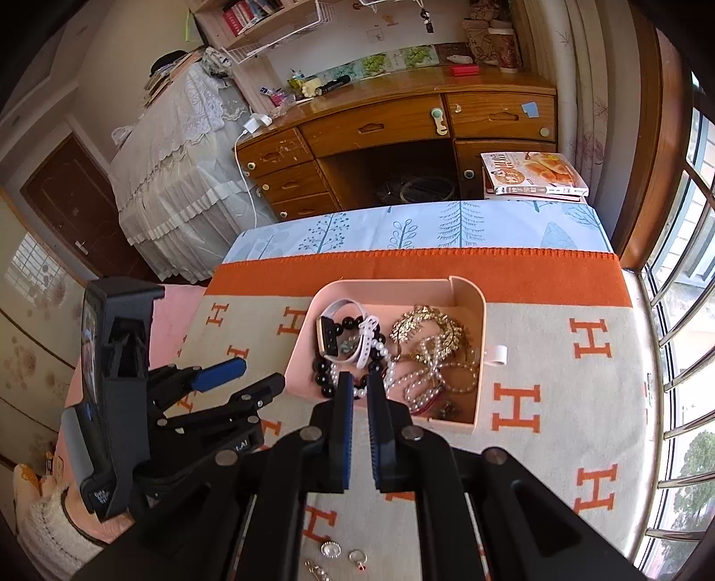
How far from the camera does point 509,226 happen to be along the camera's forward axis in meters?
0.31

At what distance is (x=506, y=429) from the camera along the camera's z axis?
19.6 centimetres

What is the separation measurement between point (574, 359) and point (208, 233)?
61.54 inches

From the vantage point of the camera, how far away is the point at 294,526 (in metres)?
0.04

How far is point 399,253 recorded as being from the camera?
0.34 meters

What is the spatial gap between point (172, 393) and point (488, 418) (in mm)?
263

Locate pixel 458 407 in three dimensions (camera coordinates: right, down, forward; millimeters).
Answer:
(87, 87, 218)

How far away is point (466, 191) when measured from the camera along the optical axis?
2.706 feet

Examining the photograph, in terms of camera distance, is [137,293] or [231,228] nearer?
[137,293]

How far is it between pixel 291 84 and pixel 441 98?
0.86 m

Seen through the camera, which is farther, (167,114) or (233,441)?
(167,114)

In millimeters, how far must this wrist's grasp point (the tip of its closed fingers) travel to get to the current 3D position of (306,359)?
162

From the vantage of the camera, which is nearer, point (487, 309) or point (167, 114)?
point (487, 309)

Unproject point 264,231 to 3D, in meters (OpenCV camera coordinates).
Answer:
(-0.188, -0.154, 0.510)

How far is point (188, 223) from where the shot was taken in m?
1.26

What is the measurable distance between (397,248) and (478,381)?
0.22 m

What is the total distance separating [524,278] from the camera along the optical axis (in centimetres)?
26.2

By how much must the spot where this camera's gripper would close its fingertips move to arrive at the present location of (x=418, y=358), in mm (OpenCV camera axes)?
(54, 10, 115)

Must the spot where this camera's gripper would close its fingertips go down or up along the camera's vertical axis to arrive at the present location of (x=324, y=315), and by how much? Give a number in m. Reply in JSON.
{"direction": "up", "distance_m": 0.029}

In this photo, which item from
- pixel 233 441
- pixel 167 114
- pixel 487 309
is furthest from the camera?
pixel 167 114

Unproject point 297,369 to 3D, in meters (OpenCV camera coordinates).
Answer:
(-0.061, 0.061, 0.266)

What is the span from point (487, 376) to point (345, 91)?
111.9cm

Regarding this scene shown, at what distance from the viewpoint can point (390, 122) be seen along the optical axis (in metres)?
0.70

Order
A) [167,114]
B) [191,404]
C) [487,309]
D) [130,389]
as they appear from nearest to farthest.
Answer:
[130,389] → [487,309] → [191,404] → [167,114]

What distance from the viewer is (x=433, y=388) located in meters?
0.23

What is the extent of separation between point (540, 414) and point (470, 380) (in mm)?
76

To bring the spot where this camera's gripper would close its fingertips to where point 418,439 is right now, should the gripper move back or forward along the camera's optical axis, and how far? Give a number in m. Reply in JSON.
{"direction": "back", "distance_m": 0.055}
